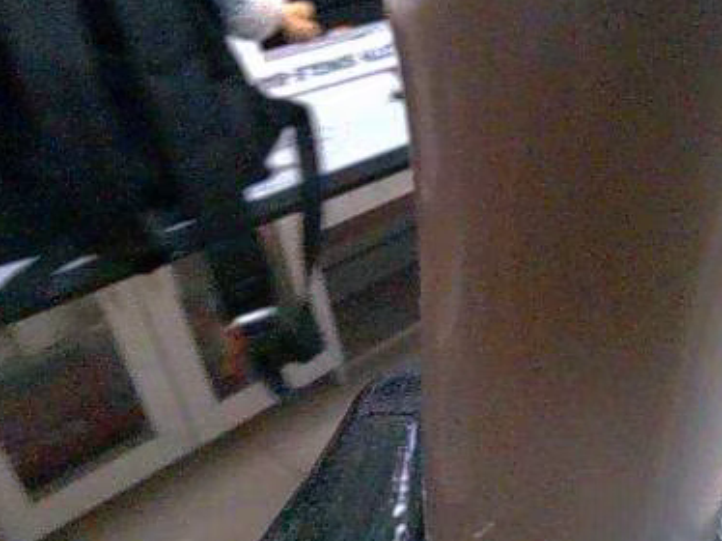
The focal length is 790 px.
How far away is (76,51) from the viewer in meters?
0.516

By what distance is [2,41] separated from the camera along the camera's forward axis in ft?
1.751

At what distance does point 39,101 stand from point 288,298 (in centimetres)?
22.2

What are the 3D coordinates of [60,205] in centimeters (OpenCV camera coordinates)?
(-20.9, -4.4, 59.0)

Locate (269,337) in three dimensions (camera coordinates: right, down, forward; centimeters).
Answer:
(-6.9, 5.2, 61.7)

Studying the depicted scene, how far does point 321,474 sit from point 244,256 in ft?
1.725

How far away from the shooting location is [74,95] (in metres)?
0.521

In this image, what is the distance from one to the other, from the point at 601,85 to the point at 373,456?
0.035 m

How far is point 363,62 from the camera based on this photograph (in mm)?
1107

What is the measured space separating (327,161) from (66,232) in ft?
0.750

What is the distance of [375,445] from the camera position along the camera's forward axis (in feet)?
0.219

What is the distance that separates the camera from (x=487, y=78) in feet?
0.183

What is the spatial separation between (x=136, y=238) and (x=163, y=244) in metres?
0.019

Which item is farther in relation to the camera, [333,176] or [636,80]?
[333,176]

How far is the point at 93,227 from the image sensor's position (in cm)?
56.9

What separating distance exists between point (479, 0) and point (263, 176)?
645 millimetres

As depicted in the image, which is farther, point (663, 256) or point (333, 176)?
point (333, 176)

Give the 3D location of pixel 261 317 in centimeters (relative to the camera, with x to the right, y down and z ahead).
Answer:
(-7.3, 3.6, 60.0)

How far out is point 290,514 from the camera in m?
0.069

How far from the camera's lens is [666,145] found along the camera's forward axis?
52 mm
